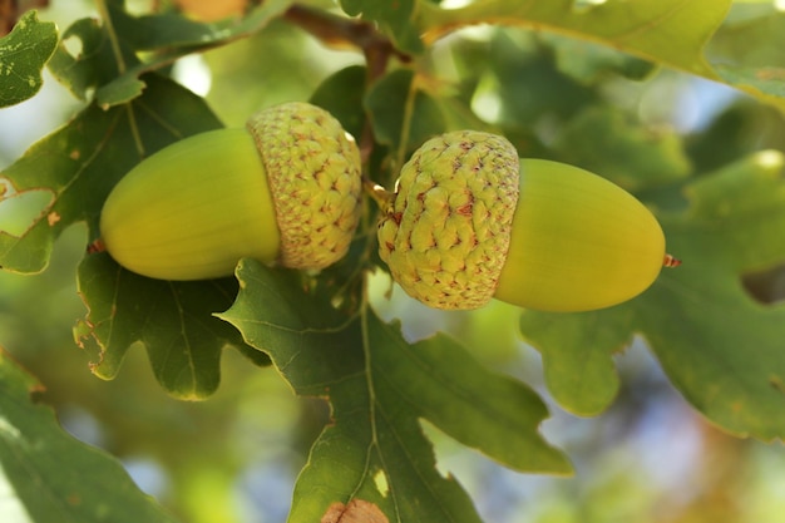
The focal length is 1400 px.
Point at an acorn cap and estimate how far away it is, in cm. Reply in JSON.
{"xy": [452, 218], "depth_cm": 13.6}
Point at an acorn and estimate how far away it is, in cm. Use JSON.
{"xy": [516, 231], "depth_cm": 13.7}
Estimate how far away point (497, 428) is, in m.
0.156
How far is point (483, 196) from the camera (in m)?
0.136
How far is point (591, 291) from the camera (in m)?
0.138
